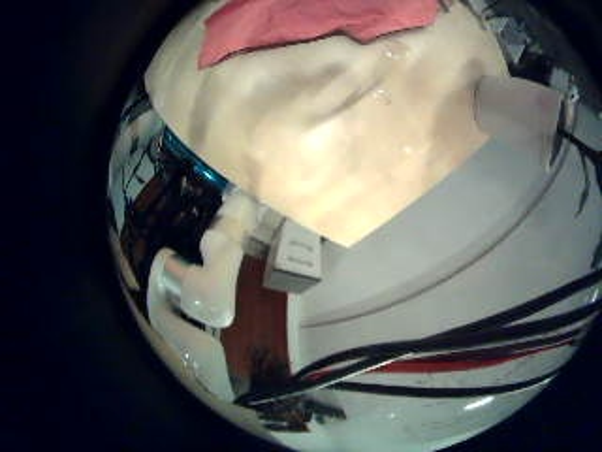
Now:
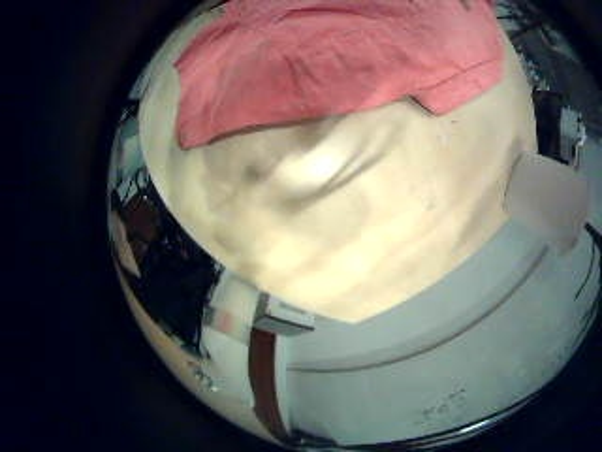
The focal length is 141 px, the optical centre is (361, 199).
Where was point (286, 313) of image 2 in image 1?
[295, 266]
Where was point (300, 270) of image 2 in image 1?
[291, 167]
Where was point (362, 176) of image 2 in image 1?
[329, 78]
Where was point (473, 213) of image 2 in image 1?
[438, 118]
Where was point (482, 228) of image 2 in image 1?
[456, 140]
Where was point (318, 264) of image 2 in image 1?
[305, 159]
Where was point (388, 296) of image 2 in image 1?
[373, 207]
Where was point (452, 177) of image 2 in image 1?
[404, 80]
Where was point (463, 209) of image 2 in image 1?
[425, 112]
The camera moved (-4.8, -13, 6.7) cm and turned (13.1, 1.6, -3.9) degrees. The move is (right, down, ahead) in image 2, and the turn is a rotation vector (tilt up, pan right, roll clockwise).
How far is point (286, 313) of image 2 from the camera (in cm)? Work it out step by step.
In image 1: (295, 266)
Lens distortion: too large to triangulate
Depth by eye ≈ 74.5 cm
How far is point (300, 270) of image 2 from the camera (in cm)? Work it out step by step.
In image 1: (291, 167)
Lens distortion: too large to triangulate
Depth by eye ≈ 20.7 cm
